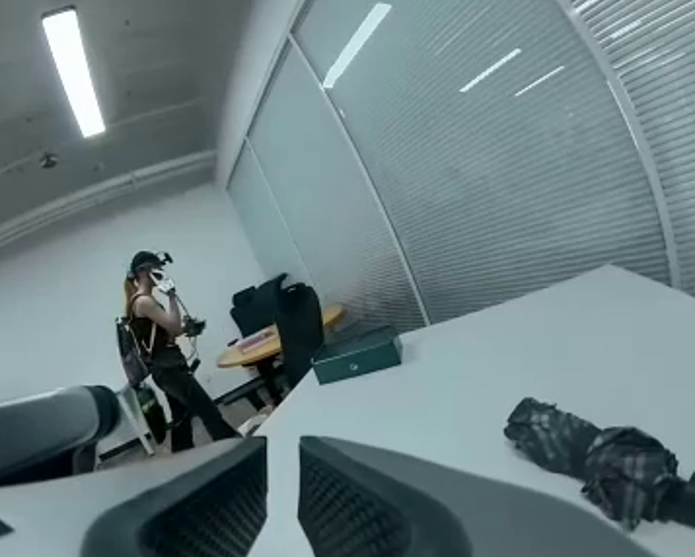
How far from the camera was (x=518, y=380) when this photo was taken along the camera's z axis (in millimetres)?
486

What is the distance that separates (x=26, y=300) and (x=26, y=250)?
1.790 feet

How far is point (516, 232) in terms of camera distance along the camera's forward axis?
1029mm

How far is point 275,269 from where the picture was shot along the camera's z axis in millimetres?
2851

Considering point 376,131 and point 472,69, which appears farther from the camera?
point 376,131

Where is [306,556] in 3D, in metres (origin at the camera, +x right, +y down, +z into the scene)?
(-0.035, 0.346, 0.283)

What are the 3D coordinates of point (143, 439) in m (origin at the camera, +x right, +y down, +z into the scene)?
(-1.811, 1.495, 2.070)

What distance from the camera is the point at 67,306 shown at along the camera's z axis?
6.956 feet

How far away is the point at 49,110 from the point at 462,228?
11.696 ft

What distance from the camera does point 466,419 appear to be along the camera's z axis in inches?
17.79

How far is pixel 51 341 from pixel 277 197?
2.676m

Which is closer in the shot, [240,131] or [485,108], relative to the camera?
[485,108]

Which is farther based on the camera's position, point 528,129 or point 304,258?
point 304,258

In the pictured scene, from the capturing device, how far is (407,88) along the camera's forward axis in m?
1.103

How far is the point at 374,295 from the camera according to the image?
1809 mm

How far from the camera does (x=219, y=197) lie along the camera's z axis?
3119 millimetres

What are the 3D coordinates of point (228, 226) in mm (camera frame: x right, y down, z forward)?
(-1330, -595, 3120)

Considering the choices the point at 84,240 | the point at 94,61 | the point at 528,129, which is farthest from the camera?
the point at 84,240

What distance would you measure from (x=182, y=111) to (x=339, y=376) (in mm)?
3253

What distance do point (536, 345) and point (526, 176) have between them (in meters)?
0.632

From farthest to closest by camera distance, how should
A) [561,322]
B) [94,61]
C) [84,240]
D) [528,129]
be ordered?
[84,240]
[94,61]
[528,129]
[561,322]

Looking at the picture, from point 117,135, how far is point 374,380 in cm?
342.9

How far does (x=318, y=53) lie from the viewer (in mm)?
1343
